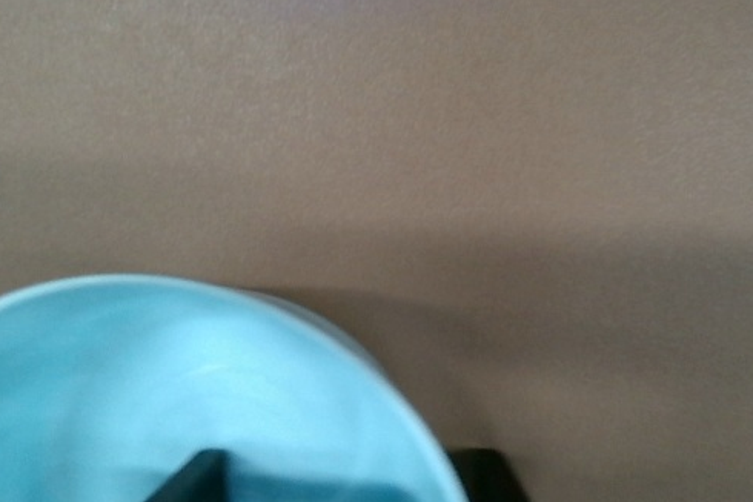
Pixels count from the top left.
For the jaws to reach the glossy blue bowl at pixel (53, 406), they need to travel 2.7 inches to the left, 1.1 inches up and 0.9 inches back.
